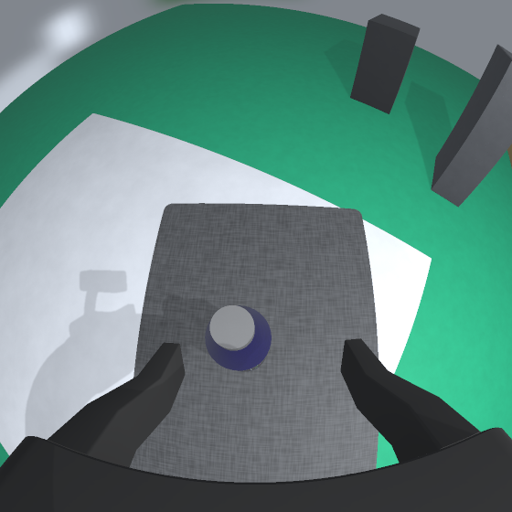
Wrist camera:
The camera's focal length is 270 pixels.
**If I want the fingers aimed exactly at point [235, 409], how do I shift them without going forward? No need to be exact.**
left by 3 cm, then down by 17 cm

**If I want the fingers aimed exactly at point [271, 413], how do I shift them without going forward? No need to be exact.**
right by 1 cm, then down by 18 cm

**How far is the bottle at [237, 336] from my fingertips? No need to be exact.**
~6 cm

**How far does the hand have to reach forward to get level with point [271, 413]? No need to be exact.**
~14 cm

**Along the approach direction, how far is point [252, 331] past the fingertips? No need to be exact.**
~5 cm

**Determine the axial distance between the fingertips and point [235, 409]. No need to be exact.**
~14 cm

